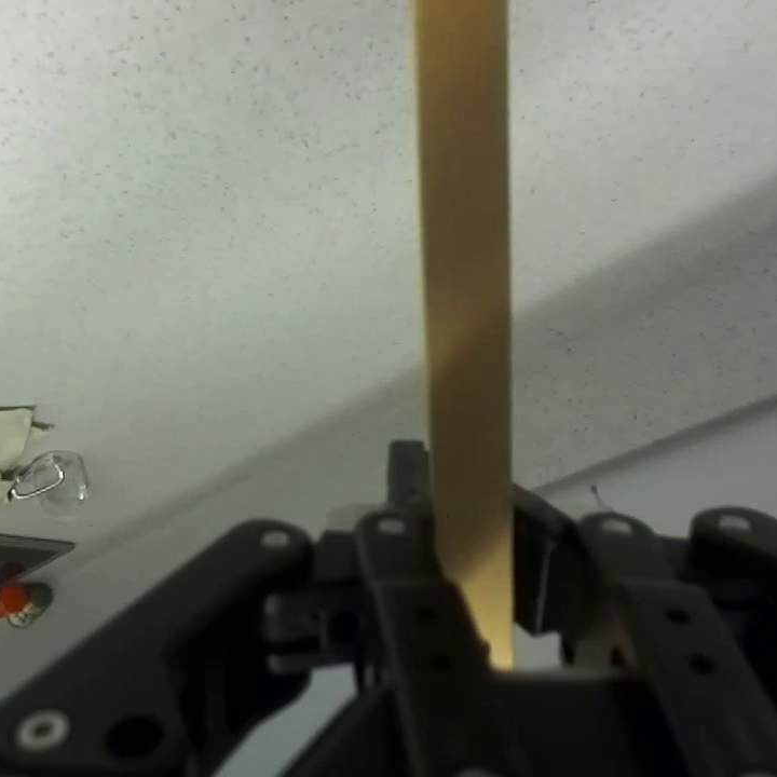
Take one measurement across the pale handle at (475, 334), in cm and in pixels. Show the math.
True span ≈ 1.2 cm
Opposite edges: (424, 335), (510, 334)
Apparent span = sqrt((510 - 424)^2 + (335 - 334)^2) = 86 px
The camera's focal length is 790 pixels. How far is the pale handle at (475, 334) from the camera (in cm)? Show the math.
Depth = focal length * true span / apparent span = 790 * 1.2 / 86 = 11.0 cm
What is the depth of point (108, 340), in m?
0.463
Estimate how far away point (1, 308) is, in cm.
41.6
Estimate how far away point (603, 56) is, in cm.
33.3
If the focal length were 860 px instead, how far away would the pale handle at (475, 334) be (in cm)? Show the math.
Depth = focal length * true span / apparent span = 860 * 1.2 / 86 = 12.0 cm
